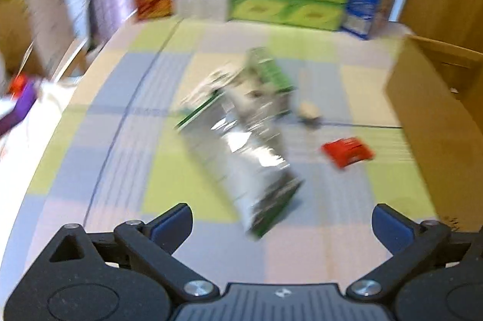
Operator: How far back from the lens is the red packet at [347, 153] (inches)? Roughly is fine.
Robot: approximately 15 in
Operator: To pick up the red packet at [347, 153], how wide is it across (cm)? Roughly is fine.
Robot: approximately 4 cm
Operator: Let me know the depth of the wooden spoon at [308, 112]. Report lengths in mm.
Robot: approximately 437 mm
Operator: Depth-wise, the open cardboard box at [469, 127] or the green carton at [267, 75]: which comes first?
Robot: the open cardboard box
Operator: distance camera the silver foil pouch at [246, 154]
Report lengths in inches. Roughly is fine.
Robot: approximately 12 in
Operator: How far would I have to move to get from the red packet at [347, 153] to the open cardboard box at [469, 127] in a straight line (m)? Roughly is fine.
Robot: approximately 0.17 m
